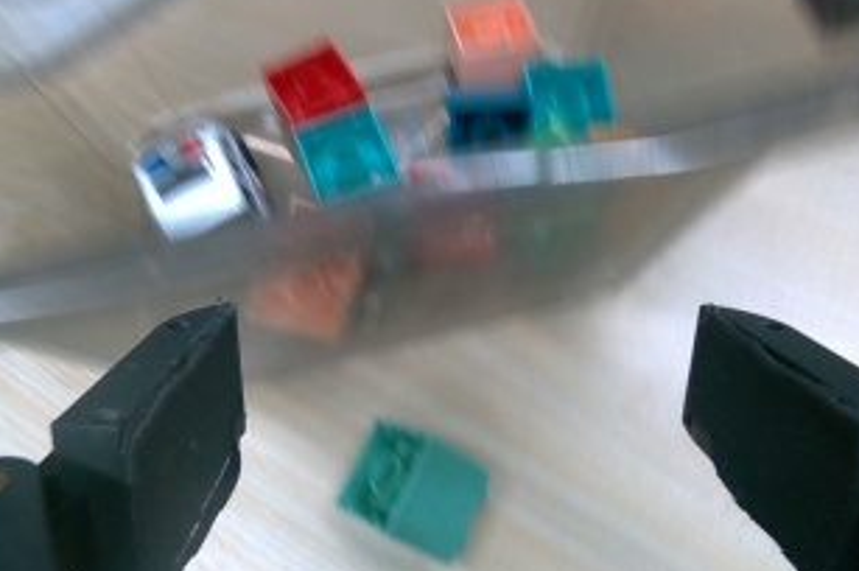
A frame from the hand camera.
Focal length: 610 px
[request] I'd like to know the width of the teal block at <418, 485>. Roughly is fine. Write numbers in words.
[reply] Forty-one millimetres.
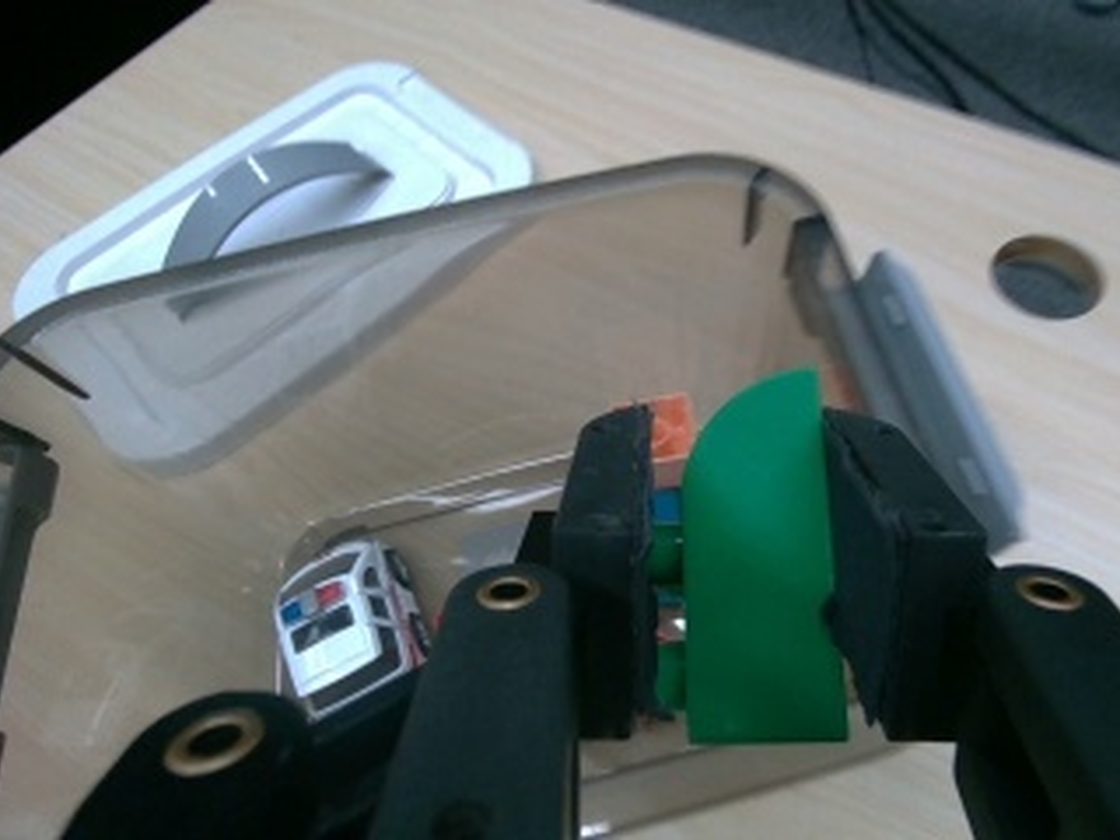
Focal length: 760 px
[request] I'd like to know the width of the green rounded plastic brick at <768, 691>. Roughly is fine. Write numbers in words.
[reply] Seventeen millimetres.
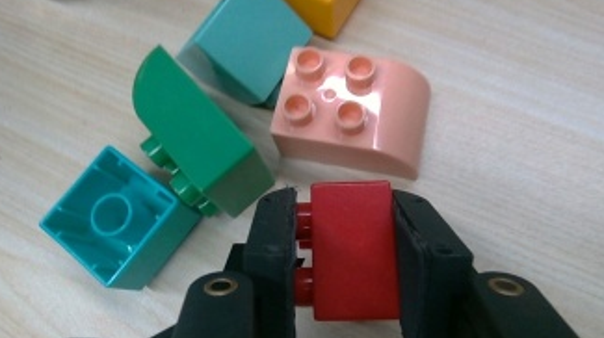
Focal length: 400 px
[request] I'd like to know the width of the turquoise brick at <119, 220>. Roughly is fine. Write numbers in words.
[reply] Thirty-six millimetres.
